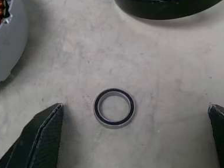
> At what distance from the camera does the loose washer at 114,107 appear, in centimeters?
11.0 centimeters
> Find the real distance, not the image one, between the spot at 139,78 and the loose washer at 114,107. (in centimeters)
2.0 centimeters
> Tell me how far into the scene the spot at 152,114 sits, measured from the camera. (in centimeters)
10.7 centimeters
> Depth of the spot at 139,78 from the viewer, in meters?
0.117 meters
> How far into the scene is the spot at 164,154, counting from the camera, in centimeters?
9.8 centimeters
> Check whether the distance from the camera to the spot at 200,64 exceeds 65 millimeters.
yes
